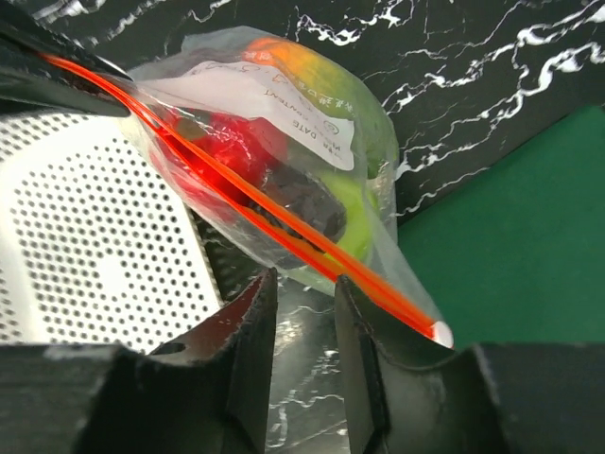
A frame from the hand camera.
**Question:** Compare the depth of the spot at pixel (x=458, y=340) and the spot at pixel (x=108, y=55); which is closer to the camera?
**Answer:** the spot at pixel (x=458, y=340)

**Question:** Does the spot at pixel (x=473, y=187) lie farther from the camera than the spot at pixel (x=253, y=428)?
**Answer:** yep

**Question:** Which of the spot at pixel (x=491, y=218) and the spot at pixel (x=225, y=383) is at the front, depth-wise?
**Answer:** the spot at pixel (x=225, y=383)

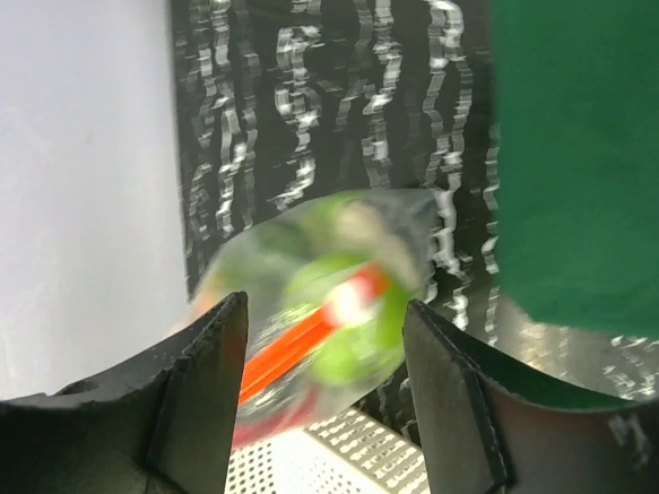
**Question:** Compare the depth of the spot at pixel (x=347, y=241) and the spot at pixel (x=267, y=88); which is closer to the camera?
**Answer:** the spot at pixel (x=347, y=241)

**Question:** Does the spot at pixel (x=633, y=259) lie farther from the camera than the spot at pixel (x=339, y=68)?
**Answer:** nope

